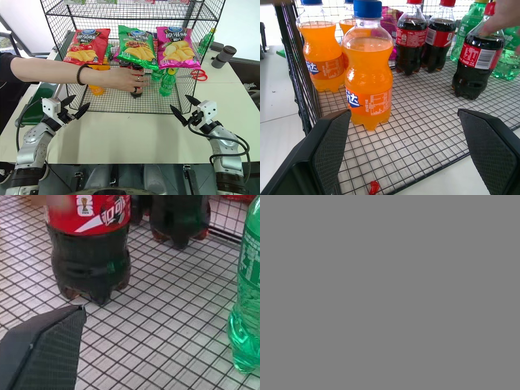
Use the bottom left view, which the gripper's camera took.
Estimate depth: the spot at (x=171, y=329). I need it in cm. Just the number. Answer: 29.1
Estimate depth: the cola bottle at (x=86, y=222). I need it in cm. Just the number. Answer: 27.1
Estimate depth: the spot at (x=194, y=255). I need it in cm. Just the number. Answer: 37.9
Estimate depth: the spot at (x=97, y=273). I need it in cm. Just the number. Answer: 30.0
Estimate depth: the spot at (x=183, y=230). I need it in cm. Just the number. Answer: 36.7
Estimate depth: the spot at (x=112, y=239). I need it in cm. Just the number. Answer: 28.9
